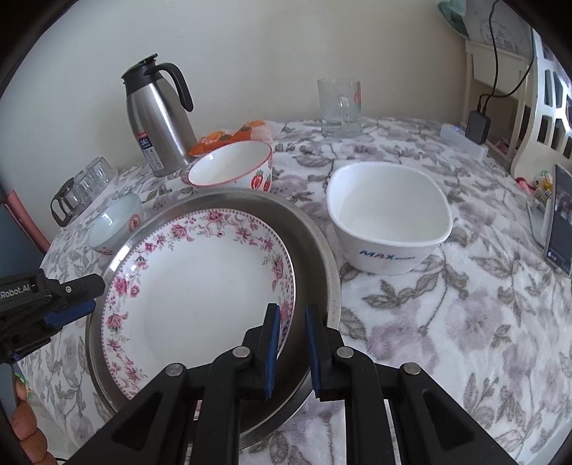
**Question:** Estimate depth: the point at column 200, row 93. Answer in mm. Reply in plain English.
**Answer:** The z-distance from the camera to the point at column 200, row 93 is 414 mm.

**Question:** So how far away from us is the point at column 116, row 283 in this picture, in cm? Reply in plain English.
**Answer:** The point at column 116, row 283 appears at a camera distance of 16 cm.

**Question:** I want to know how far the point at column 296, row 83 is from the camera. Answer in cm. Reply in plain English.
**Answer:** The point at column 296, row 83 is at a depth of 41 cm.

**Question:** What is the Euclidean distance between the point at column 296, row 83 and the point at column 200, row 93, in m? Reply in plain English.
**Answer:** The straight-line distance between the point at column 296, row 83 and the point at column 200, row 93 is 0.24 m.

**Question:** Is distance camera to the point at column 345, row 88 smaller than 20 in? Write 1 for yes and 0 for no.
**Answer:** 1

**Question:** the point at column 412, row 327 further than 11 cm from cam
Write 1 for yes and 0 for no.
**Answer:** 1

